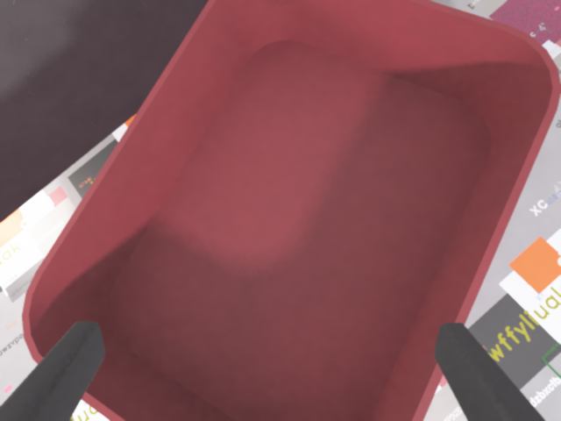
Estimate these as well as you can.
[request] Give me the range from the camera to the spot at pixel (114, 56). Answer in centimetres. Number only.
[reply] 65.8
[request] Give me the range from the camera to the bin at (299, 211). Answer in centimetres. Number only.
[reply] 29.7
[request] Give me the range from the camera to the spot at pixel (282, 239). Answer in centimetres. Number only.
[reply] 29.4
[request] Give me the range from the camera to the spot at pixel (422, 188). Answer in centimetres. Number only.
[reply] 28.8
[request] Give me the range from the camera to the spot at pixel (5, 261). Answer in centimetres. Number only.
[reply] 32.5
